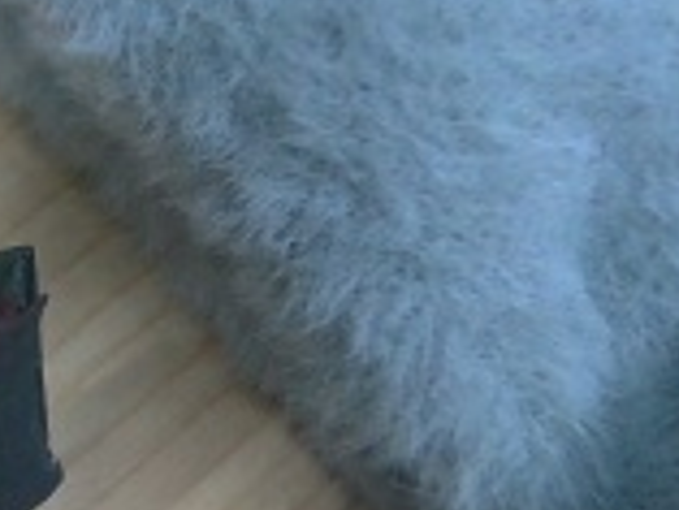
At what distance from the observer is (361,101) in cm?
8.8

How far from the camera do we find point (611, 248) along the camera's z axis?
9.3 cm

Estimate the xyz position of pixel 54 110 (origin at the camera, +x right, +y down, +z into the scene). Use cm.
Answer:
(-3.7, -1.9, 12.0)

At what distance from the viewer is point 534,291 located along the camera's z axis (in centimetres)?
9.0

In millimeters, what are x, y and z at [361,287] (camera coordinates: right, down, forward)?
(2, 3, 87)

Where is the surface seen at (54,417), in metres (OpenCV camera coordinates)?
(-0.035, 0.020, 0.112)

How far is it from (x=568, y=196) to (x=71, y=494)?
6.6cm

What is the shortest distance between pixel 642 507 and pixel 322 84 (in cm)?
5.1

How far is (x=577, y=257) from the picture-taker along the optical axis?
0.301 ft

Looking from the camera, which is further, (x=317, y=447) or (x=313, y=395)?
(x=317, y=447)

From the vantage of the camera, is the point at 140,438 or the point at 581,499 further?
the point at 140,438

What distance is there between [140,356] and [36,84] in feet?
0.12

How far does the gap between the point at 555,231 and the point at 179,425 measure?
0.177 feet

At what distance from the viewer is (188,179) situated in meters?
0.09

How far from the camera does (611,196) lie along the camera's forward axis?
93mm

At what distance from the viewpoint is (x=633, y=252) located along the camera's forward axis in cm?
9.3

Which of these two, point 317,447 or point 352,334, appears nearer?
point 352,334

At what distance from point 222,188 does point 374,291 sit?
17 millimetres

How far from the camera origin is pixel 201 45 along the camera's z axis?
8.9 cm

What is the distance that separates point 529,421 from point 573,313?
0.01 meters

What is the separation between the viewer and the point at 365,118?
8.8 centimetres
